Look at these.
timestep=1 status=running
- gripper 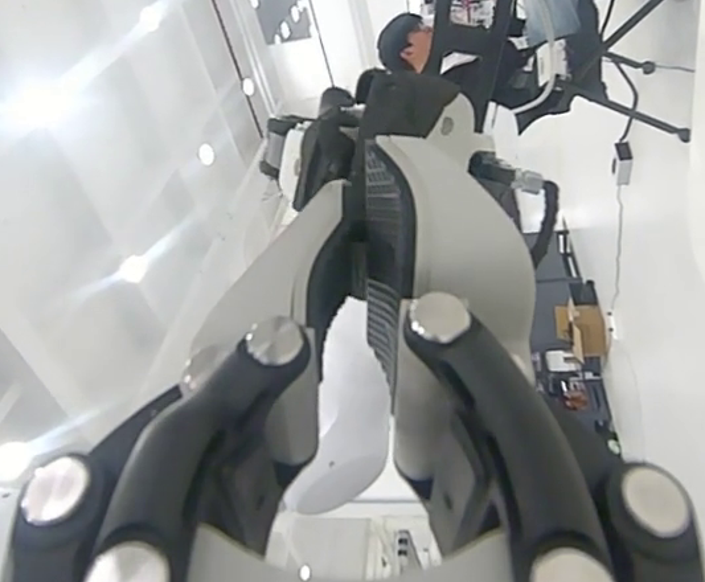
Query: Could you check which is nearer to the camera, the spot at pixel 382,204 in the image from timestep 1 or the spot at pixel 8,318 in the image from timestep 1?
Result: the spot at pixel 382,204 in the image from timestep 1
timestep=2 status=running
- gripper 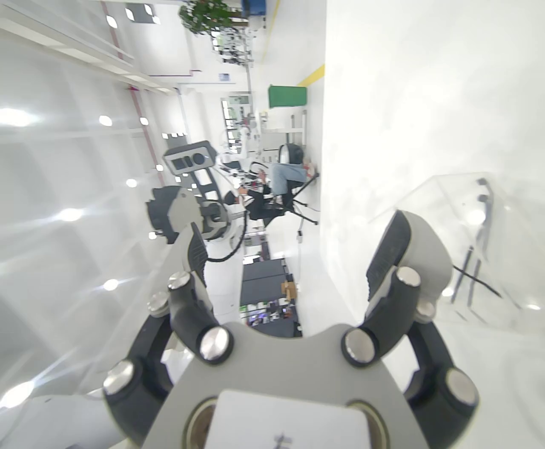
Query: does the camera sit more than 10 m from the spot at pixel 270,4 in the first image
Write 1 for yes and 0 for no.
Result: 0
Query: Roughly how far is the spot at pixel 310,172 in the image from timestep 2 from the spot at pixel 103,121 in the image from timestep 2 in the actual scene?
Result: 5.80 m
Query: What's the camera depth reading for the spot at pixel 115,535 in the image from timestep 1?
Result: 0.07 m
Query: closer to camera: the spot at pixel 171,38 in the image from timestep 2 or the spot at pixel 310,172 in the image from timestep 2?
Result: the spot at pixel 310,172 in the image from timestep 2
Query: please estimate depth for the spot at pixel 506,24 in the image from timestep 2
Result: 0.11 m
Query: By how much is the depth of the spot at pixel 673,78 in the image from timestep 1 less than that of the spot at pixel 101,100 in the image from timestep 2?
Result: 2.64 m
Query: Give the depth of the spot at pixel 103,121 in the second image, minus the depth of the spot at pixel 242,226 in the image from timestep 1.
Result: -2.44 m
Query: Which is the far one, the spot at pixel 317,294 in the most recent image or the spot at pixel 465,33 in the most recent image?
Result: the spot at pixel 317,294 in the most recent image
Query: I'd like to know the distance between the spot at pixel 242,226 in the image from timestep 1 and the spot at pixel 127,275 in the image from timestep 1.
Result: 1.90 m
